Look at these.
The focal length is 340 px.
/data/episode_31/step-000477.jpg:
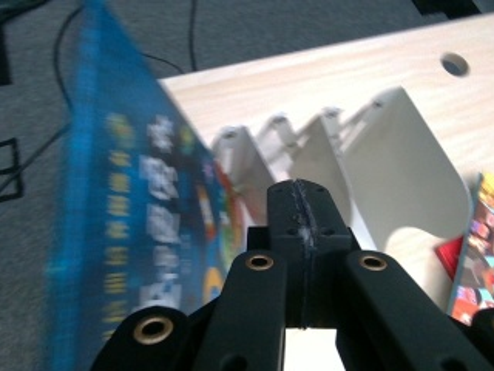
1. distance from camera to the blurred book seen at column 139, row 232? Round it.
The blurred book seen at column 139, row 232 sits about 5 inches away.
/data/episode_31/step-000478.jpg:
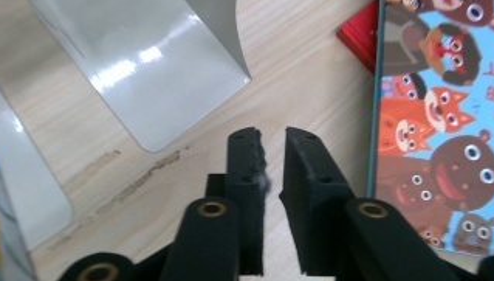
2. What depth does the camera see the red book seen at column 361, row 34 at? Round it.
9 inches from the camera.
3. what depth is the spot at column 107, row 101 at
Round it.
Depth: 8 inches.
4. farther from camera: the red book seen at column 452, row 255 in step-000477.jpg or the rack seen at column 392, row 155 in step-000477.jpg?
The red book.
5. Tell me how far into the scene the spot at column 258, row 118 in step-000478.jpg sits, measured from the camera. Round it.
It's roughly 9 inches from the lens.
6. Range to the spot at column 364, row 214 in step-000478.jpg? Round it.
The depth is 3 inches.
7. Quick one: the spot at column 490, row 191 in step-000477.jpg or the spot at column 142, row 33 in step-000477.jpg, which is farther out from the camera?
The more distant is the spot at column 142, row 33 in step-000477.jpg.
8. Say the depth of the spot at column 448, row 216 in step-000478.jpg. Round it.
8 inches.
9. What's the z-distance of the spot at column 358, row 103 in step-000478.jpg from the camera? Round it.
Its depth is about 9 inches.
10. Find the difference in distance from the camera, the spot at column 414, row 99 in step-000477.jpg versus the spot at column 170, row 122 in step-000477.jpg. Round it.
Roughly 13 inches farther from the camera.
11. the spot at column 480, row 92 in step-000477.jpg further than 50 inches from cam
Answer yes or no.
no
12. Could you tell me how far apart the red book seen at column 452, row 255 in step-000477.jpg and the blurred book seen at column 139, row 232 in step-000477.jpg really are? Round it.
The distance is about 16 inches.
